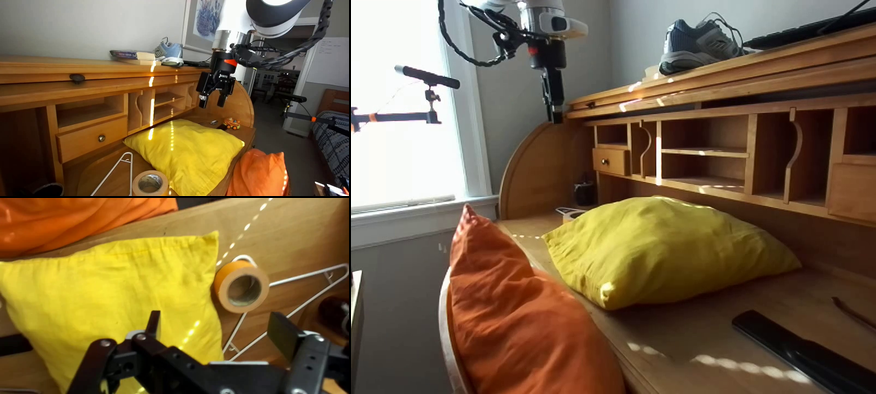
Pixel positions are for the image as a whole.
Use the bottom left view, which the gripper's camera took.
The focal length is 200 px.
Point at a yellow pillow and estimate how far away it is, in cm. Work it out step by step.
Position in the image: (122, 287)
Edges: (18, 330), (210, 295)
Apparent span = sqrt((210 - 18)**2 + (330 - 295)**2) = 195 px
Actual span ~ 37.5 cm
Depth = focal length * actual span / apparent span = 200 * 37.5 / 195 = 38.5 cm
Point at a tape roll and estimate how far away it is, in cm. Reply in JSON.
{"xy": [223, 275], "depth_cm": 44.9}
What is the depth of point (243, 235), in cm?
45.9
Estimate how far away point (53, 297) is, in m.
0.367
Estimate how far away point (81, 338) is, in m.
0.392
